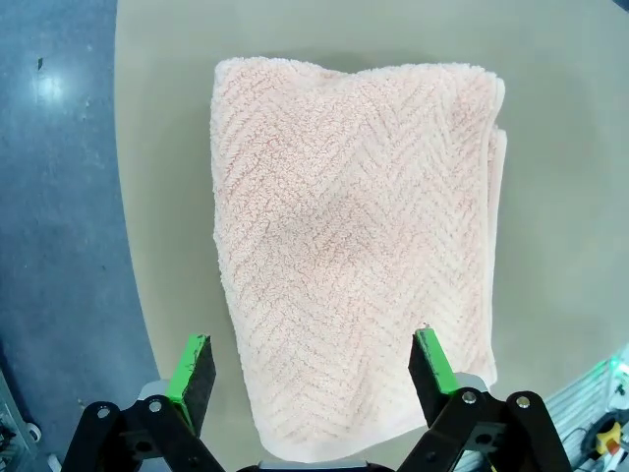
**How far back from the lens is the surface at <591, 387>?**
In this image, the depth of the surface at <591, 387> is roughly 644 millimetres.

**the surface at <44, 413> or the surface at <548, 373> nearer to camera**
Comparing the surface at <44, 413> with the surface at <548, 373>, the nearer to the camera is the surface at <548, 373>.

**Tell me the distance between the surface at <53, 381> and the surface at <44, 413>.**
The direct distance between the surface at <53, 381> and the surface at <44, 413> works out to 190 millimetres.

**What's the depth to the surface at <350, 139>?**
The range from the camera to the surface at <350, 139> is 189 millimetres.

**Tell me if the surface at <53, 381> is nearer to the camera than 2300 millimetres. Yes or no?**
yes

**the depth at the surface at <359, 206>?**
Relative to the camera, the surface at <359, 206> sits at a depth of 197 millimetres.

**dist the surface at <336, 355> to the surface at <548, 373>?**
Going straight from the surface at <336, 355> to the surface at <548, 373> covers 338 millimetres.

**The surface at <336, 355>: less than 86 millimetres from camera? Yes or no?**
no

